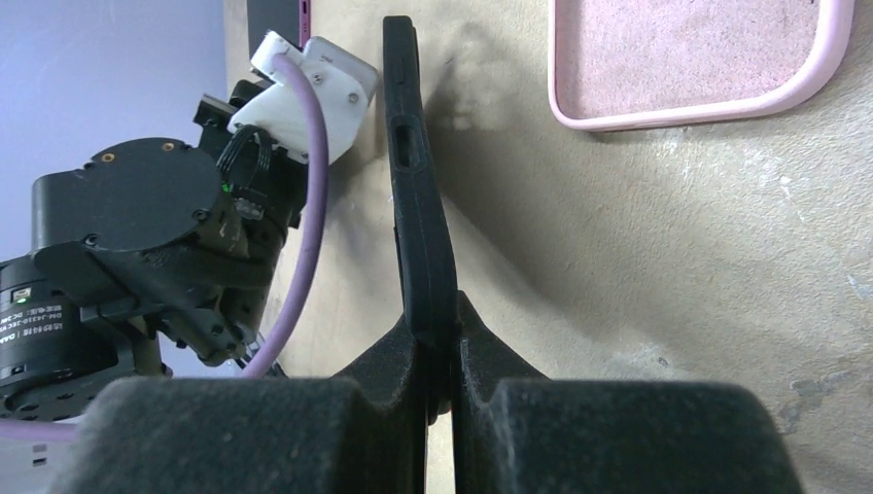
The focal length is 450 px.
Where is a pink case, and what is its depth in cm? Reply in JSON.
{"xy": [662, 62], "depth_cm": 12.4}
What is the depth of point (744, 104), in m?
0.103
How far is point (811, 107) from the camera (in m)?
0.100
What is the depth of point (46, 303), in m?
0.202
